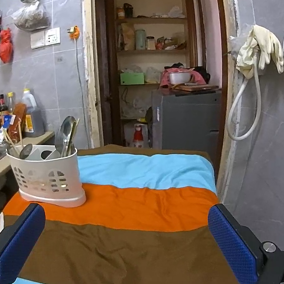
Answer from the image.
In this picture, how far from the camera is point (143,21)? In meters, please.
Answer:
1.9 m.
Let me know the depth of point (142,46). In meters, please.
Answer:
2.0 m.
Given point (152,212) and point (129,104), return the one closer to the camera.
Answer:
Point (152,212).
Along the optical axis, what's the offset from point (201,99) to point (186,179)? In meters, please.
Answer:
-0.8 m.
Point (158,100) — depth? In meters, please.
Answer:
1.4 m.
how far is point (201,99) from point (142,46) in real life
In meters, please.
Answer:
1.1 m.
